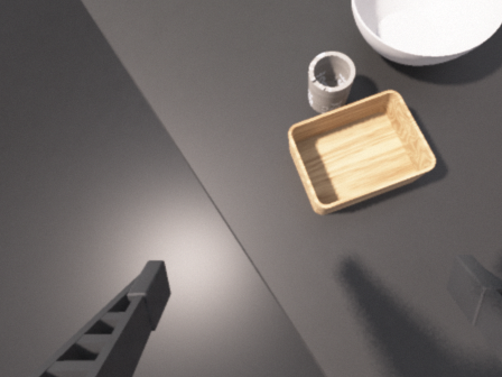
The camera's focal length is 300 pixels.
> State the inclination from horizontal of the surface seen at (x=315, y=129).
89 deg
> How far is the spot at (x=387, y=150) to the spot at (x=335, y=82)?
79 mm
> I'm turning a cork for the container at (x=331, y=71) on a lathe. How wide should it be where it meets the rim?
30 mm
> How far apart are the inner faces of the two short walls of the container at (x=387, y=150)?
90 mm
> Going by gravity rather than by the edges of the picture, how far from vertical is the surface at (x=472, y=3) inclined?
33 deg
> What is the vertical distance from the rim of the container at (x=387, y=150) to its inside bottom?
33 mm
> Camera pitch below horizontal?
74 deg
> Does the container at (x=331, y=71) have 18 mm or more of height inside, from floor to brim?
yes
